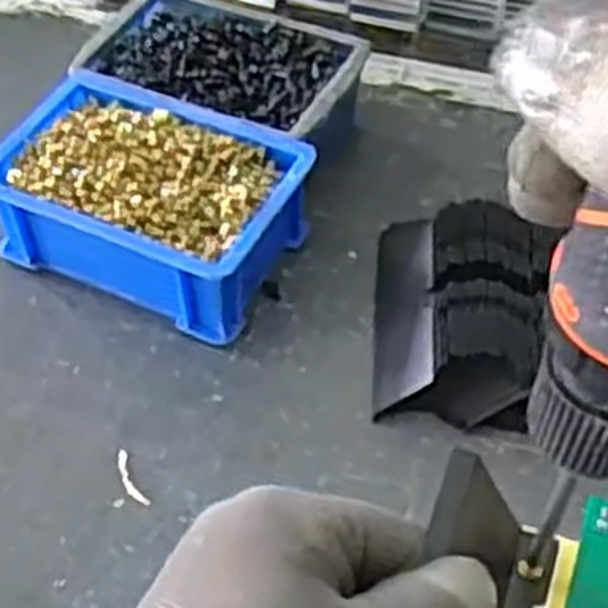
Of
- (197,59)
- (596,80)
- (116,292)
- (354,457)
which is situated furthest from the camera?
(197,59)

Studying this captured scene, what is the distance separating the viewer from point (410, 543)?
312 millimetres

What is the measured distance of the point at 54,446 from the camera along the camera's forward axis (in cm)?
47.6

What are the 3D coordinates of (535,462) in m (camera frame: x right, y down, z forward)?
(0.101, 0.069, 0.478)

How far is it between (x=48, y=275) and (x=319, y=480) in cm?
19.0

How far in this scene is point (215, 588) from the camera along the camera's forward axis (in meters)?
0.28

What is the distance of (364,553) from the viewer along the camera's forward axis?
300mm

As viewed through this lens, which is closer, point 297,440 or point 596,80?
point 596,80

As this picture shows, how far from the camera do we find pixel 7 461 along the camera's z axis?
47.2 centimetres

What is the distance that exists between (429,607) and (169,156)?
307 mm

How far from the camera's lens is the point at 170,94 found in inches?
22.45

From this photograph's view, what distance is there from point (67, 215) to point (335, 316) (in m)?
0.14

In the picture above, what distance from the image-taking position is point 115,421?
48.5 cm

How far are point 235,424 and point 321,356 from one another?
0.187 ft

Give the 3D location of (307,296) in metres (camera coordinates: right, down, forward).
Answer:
(0.001, -0.004, 0.541)

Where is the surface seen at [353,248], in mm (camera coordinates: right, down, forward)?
(26, -29, 566)

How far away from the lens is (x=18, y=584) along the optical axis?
1.408 ft

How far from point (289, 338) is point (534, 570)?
0.21 meters

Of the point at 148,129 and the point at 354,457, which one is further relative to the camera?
the point at 148,129

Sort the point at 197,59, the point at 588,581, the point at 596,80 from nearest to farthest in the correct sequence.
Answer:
the point at 596,80 < the point at 588,581 < the point at 197,59

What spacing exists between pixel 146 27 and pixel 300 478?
29.8cm

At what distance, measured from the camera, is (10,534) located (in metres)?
0.45
